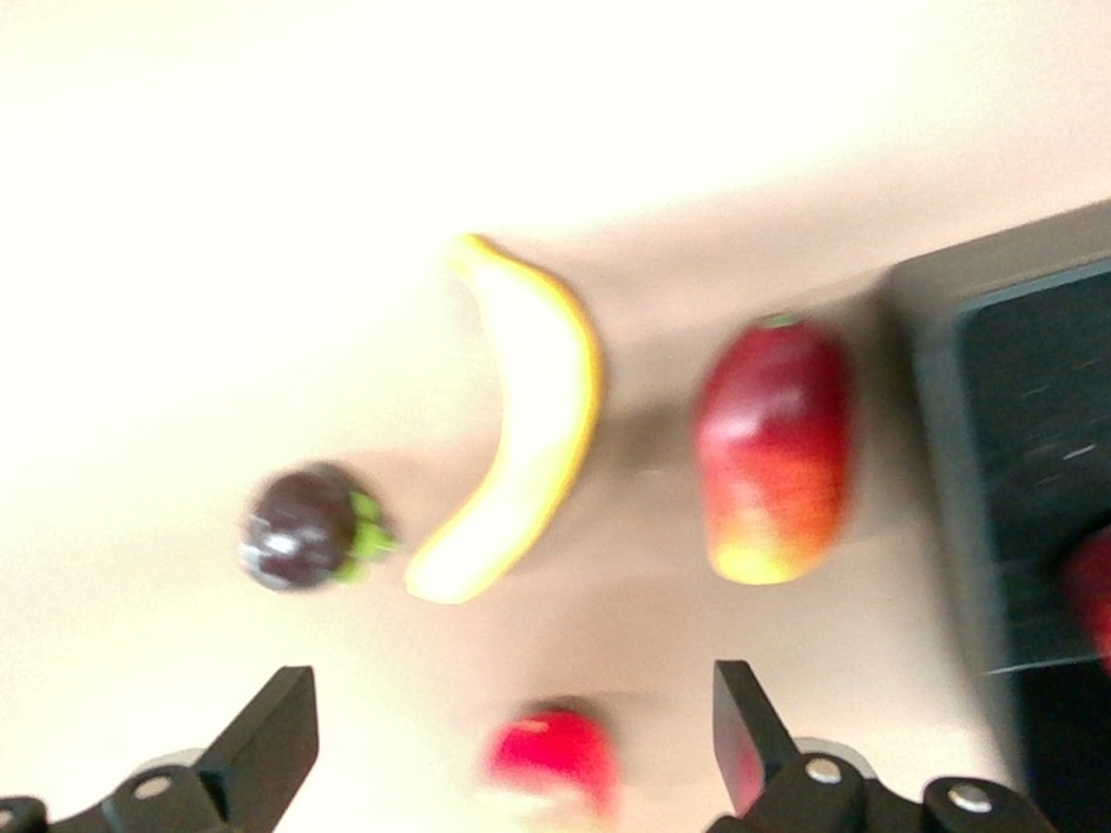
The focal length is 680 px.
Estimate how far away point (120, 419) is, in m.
0.373
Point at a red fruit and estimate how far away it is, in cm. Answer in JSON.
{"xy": [773, 441], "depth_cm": 25.7}
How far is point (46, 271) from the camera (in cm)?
34.4
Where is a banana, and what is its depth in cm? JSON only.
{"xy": [539, 328], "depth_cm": 29.0}
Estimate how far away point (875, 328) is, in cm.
28.9
